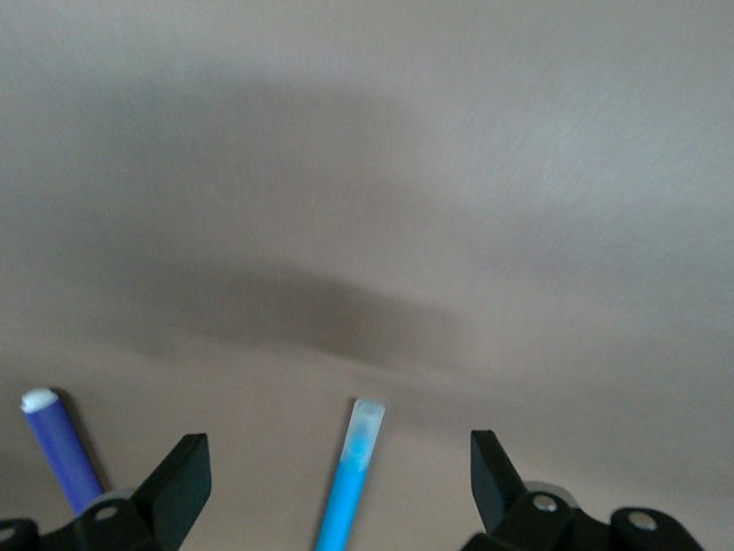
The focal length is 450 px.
[request] I'd like the distance from the camera to the surface at (305,271). Use millimetres. Leave out the unit.
[reply] 208
[request] The surface at (473,116) to the surface at (305,271), how far in millimetres? Leave out the unit.
[reply] 100
[request] depth of the surface at (716,349)
Use millimetres. Leave out the unit.
[reply] 211
[request] Where along the depth axis is the surface at (473,116), counting from the camera in millimetres? Leave out the unit.
[reply] 185
[request] depth from camera for the surface at (548,270)
Use millimetres. Leave out the unit.
[reply] 203
